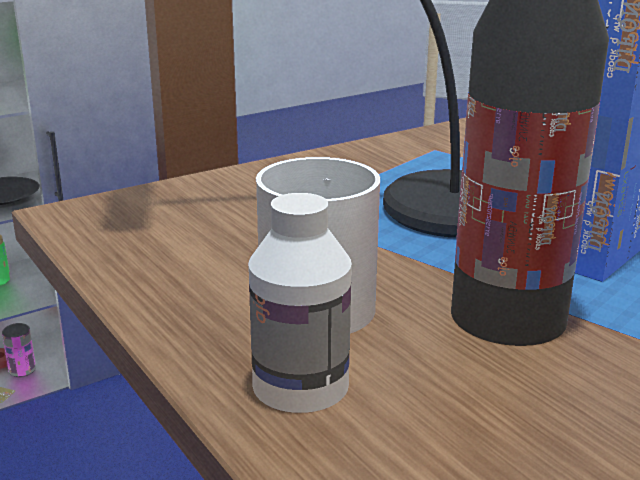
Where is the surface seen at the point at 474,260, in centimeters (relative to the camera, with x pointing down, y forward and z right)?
(1.3, 52.1, 9.5)

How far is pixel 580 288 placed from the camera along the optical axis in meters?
0.599

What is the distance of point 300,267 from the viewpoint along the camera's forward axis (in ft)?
1.425

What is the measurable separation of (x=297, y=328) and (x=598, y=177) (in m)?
0.263

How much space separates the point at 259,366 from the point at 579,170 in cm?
21.5

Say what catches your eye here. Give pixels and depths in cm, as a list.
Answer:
- bottle (300,309): 43.8 cm

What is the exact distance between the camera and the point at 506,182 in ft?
1.601

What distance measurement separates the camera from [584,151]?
486 mm

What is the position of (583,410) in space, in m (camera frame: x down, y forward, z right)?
(0.095, 0.469, 0.146)

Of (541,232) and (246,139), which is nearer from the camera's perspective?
(541,232)

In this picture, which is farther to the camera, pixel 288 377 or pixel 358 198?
pixel 358 198

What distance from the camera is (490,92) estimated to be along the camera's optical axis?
0.477 meters

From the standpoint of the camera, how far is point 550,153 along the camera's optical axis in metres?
0.476

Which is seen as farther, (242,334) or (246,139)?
(246,139)

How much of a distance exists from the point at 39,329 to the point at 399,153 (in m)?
1.685

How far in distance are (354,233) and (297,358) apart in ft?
0.320

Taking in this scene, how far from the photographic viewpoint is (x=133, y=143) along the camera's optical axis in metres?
1.932

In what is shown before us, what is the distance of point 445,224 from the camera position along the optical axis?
2.192 ft
